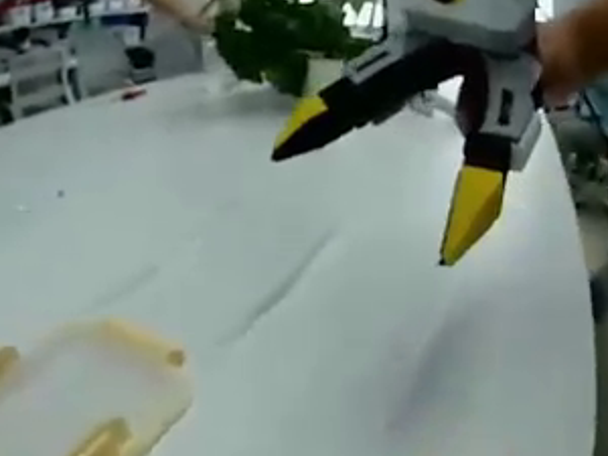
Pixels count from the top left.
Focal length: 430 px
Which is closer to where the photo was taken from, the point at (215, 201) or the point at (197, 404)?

The point at (197, 404)

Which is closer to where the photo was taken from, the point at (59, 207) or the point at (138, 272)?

The point at (138, 272)

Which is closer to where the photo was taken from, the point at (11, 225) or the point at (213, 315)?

The point at (213, 315)

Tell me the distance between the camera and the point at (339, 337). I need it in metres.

Roughly 0.288 m

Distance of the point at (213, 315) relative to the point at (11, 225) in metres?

Roughly 0.294 m

